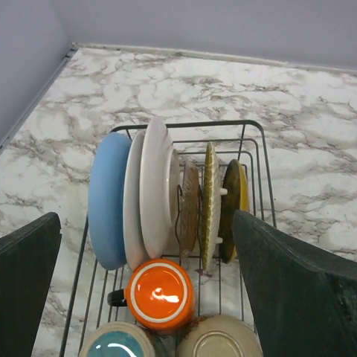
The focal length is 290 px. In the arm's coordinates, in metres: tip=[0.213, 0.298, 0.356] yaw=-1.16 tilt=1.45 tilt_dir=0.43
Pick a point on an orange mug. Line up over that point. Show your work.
Orange mug: at (159, 294)
Where the gripper would land: (190, 304)
Gap right in the picture ≈ -0.036 m
Gap up in the picture ≈ 0.013 m
Picture right, in the arm's axes = (cos(yaw), sin(yaw)) = (cos(-1.16), sin(-1.16)) = (0.399, -0.917)
Picture up, in the arm's axes = (-sin(yaw), cos(yaw)) = (0.917, 0.399)
Move = gap right × picture right + gap up × picture up = -0.036 × (0.399, -0.917) + 0.013 × (0.917, 0.399) = (-0.002, 0.038) m
Target = tip + move = (0.213, 0.298) + (-0.002, 0.038) = (0.211, 0.336) m
Distance to move = √((-0.002)² + 0.038²) = 0.038 m
Lined up before moving (within 0.02 m)? 0.038 ≥ 0.02, so no
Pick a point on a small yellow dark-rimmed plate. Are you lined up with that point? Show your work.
Small yellow dark-rimmed plate: at (237, 196)
Where the gripper would land: (190, 304)
Gap right in the picture ≈ 0.070 m
Gap up in the picture ≈ 0.118 m
Picture right, in the arm's axes = (cos(yaw), sin(yaw)) = (cos(-1.16), sin(-1.16)) = (0.399, -0.917)
Picture up, in the arm's axes = (-sin(yaw), cos(yaw)) = (0.917, 0.399)
Move = gap right × picture right + gap up × picture up = 0.070 × (0.399, -0.917) + 0.118 × (0.917, 0.399) = (0.136, -0.017) m
Target = tip + move = (0.213, 0.298) + (0.136, -0.017) = (0.349, 0.281) m
Distance to move = √(0.136² + (-0.017)²) = 0.137 m
Lined up (within 0.02 m)? 0.137 ≥ 0.02, so no
